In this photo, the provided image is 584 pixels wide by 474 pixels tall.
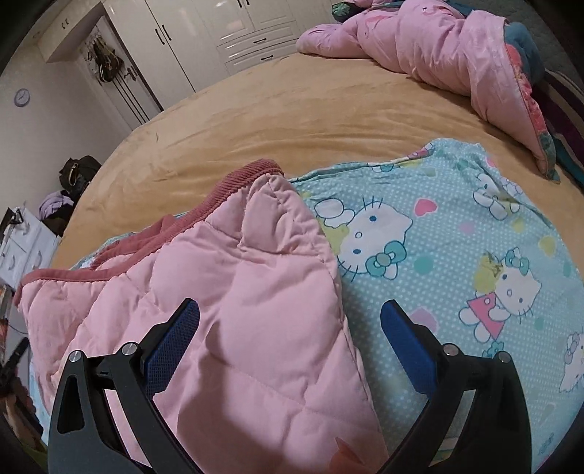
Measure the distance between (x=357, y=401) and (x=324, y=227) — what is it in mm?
180

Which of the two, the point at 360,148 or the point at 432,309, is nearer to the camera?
the point at 432,309

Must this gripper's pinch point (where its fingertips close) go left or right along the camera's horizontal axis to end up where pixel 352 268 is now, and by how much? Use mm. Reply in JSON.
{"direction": "right", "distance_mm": 60}

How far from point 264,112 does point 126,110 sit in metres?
2.938

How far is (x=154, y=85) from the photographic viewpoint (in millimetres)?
1566

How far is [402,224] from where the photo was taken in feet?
0.720

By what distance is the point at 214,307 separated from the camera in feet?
0.516

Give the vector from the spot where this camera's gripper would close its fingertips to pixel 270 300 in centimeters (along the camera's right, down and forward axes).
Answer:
(-1.5, 0.5, 2.1)

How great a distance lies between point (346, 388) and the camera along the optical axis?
4.29 inches

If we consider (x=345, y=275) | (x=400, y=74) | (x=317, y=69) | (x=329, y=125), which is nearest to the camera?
(x=345, y=275)

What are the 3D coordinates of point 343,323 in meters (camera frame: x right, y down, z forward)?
(0.034, 0.054, 0.135)

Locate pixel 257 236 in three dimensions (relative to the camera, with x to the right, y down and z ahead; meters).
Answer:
(-0.025, -0.002, 0.171)

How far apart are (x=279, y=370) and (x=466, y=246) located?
0.703 ft

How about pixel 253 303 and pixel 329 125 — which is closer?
pixel 253 303

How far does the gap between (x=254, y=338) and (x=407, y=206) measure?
21.1 centimetres

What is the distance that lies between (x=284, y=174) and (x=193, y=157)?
28.0 cm

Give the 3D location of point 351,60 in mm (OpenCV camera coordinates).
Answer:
(256, -749, 686)

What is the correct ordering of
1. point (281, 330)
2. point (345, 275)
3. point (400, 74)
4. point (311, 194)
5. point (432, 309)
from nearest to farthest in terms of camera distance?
point (281, 330), point (432, 309), point (345, 275), point (311, 194), point (400, 74)

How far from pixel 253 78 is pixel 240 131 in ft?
2.004

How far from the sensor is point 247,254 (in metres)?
0.173

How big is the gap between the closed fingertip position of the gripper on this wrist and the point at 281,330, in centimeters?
2.4

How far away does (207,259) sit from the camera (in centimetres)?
17.1

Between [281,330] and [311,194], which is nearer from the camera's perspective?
[281,330]

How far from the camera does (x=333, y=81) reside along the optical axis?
54.6 cm

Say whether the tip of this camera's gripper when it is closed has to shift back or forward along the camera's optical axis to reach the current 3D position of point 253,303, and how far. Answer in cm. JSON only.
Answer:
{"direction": "forward", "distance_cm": 2.1}

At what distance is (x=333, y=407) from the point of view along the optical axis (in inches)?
4.11

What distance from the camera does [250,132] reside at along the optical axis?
454 millimetres
